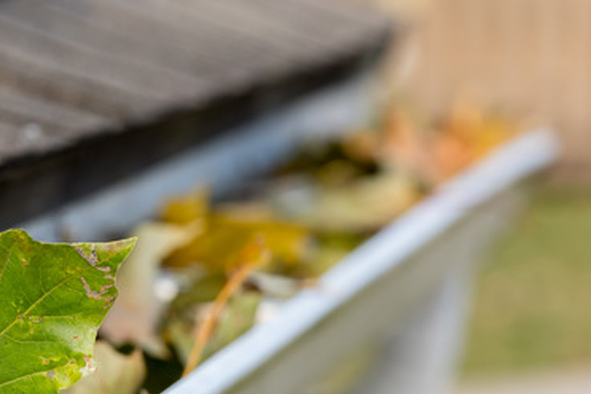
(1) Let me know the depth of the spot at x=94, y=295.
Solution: 23.3 inches
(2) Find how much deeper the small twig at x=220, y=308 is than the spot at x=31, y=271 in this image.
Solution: 6.9 inches
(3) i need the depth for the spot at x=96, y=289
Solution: 23.3 inches
